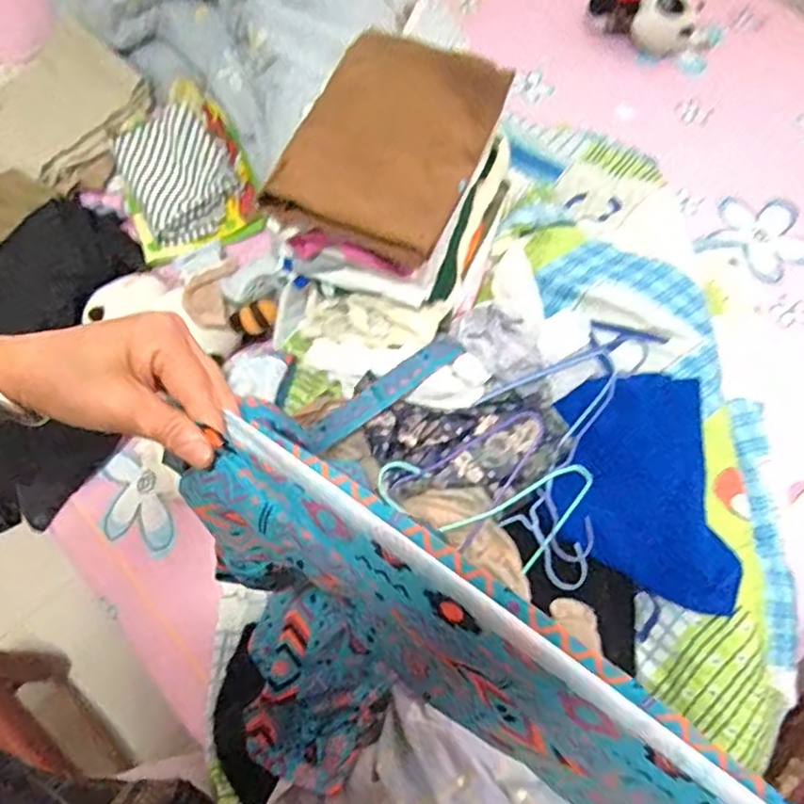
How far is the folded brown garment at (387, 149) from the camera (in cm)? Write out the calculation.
Opposite edges: (441, 49), (340, 238)
Physical size ≈ 22.3 cm
Size in pixels = √((441 - 340)² + (238 - 49)²) = 214 px
Focal length ≈ 640 px
Depth = focal length · physical size / size in pixels = 640 · 22.3 / 214 = 66.7 cm
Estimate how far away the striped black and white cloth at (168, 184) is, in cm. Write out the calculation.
Opposite edges: (164, 106), (211, 240)
Physical size ≈ 23.7 cm
Size in pixels = √((211 - 164)² + (240 - 106)²) = 142 px
Depth = focal length · physical size / size in pixels = 640 · 23.7 / 142 = 106.8 cm
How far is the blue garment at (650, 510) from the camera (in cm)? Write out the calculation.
Opposite edges: (667, 376), (667, 600)
Physical size ≈ 25.6 cm
Size in pixels = 600 - 376 = 224 px
Depth = focal length · physical size / size in pixels = 640 · 25.6 / 224 = 73.1 cm
